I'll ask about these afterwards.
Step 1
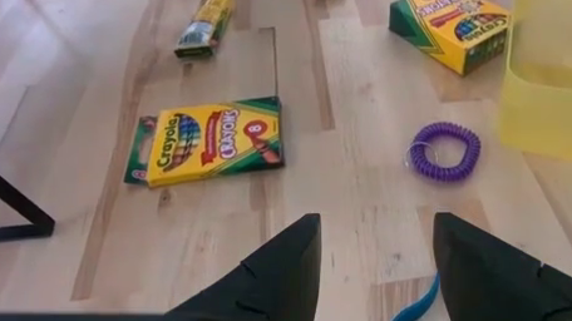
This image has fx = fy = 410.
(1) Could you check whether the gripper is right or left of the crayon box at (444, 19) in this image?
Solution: Left
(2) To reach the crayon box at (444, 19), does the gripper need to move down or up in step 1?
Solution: Up
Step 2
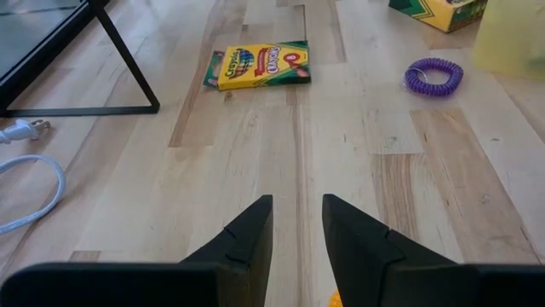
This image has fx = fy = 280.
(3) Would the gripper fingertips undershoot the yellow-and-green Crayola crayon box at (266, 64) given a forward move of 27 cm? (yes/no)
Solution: No
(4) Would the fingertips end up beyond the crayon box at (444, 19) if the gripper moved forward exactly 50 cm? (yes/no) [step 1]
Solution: Yes
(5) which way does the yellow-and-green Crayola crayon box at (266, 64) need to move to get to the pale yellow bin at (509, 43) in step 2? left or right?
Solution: Right
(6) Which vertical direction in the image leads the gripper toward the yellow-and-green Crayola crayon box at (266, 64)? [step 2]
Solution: Up
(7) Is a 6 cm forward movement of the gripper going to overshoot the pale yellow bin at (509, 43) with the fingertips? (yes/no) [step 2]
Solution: No
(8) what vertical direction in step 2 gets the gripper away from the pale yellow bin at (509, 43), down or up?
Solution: Down
